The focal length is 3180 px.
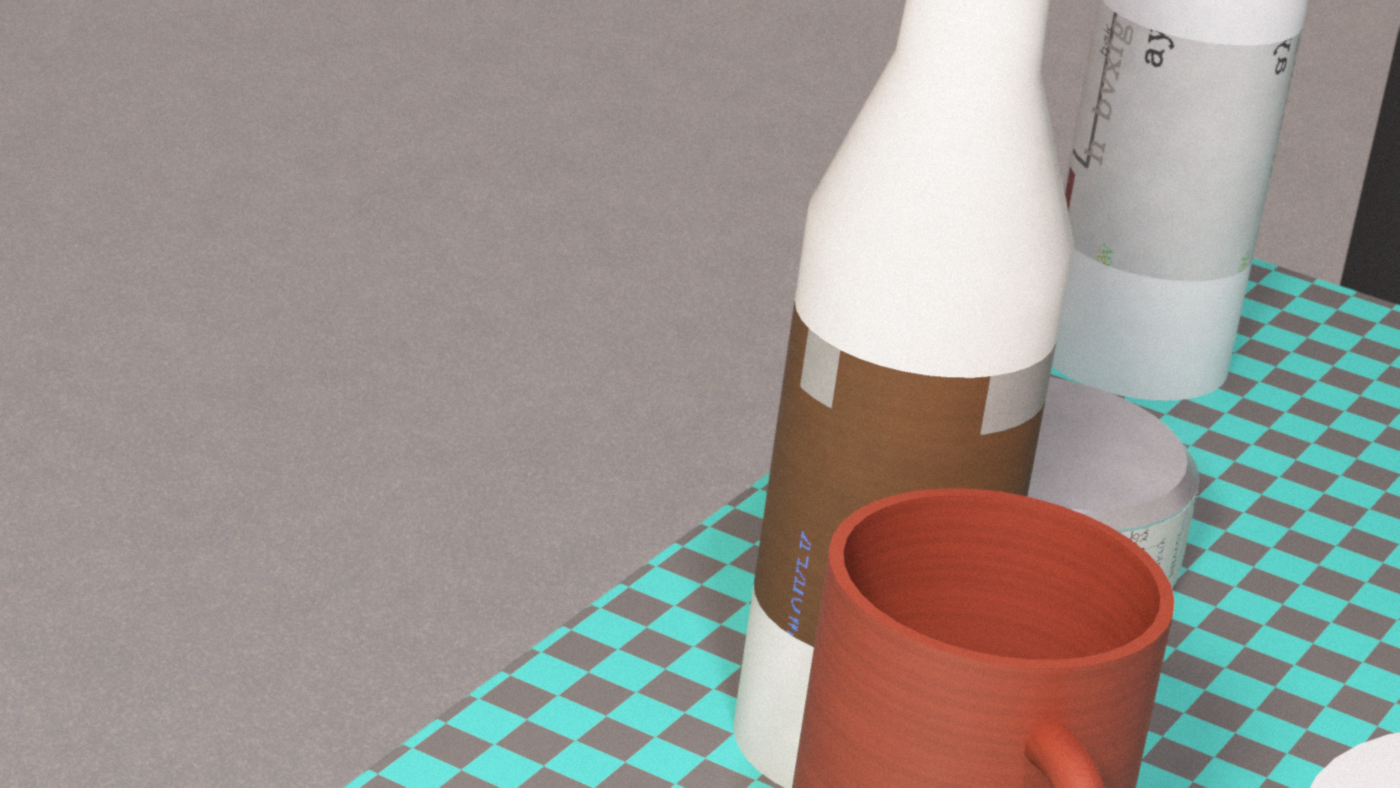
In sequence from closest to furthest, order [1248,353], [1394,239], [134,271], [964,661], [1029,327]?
[964,661], [1029,327], [1248,353], [1394,239], [134,271]

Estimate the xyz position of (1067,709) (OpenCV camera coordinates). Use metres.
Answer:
(0.074, 0.063, 0.636)

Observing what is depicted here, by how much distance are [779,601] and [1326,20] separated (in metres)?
3.52

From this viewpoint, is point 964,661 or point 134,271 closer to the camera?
point 964,661

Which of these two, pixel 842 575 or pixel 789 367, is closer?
pixel 842 575

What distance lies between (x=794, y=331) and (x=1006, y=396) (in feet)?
0.17

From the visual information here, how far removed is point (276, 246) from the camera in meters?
3.14

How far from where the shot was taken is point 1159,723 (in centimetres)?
79.7

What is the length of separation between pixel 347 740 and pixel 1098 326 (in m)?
1.51

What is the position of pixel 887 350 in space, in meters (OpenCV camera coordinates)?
(0.041, -0.010, 0.695)

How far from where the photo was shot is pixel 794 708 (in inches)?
29.22

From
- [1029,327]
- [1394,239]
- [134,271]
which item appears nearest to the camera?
[1029,327]

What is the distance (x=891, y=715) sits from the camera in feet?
2.11

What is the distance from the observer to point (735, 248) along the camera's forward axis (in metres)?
3.27

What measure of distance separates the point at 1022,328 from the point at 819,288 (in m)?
0.05

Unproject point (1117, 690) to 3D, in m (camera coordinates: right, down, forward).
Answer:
(0.084, 0.060, 0.641)

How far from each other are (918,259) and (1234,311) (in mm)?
299

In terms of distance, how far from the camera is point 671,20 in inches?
151.17

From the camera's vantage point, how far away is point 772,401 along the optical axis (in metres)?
2.97

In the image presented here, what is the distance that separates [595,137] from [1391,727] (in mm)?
2718

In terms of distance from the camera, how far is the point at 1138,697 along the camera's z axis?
64.9cm

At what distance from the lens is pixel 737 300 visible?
3.16 meters

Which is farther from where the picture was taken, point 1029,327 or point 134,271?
point 134,271
